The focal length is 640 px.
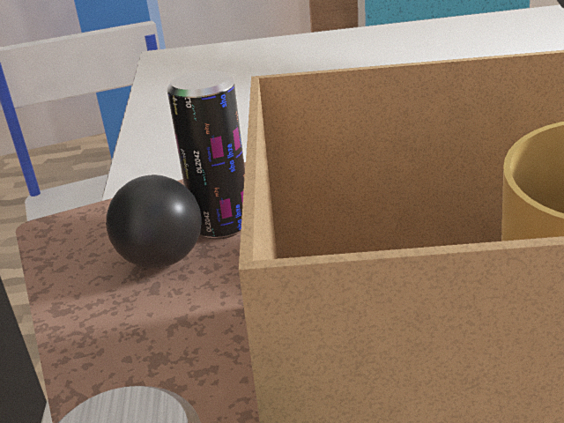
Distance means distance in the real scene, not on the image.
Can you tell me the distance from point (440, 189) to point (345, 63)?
551 millimetres

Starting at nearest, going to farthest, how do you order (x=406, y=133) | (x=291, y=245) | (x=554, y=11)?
(x=406, y=133)
(x=291, y=245)
(x=554, y=11)

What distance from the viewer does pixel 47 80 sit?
161.0cm

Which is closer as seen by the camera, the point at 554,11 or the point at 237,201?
the point at 237,201

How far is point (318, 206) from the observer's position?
16.86 inches

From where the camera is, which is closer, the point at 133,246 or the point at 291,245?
the point at 291,245

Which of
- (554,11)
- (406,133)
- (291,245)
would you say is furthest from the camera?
(554,11)

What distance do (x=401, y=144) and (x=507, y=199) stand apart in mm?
119

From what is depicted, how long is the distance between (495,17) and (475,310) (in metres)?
0.980

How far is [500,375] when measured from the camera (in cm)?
24.1

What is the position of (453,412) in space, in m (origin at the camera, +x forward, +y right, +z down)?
(0.250, 0.067, 0.078)

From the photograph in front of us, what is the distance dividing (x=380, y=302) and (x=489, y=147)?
0.223 m

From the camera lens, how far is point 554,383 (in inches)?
9.59

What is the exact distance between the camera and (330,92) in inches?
15.30

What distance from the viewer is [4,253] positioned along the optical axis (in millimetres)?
2357

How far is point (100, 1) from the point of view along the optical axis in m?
2.265

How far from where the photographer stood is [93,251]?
21.68 inches

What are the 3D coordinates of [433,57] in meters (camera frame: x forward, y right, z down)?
(0.928, 0.218, -0.221)

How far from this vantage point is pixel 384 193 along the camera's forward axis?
1.392 ft

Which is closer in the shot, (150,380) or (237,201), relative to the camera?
(150,380)

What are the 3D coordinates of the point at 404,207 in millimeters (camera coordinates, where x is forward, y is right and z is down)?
(430, 82, -3)

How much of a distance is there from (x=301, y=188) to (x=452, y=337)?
8.07 inches

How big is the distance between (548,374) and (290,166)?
0.707 feet
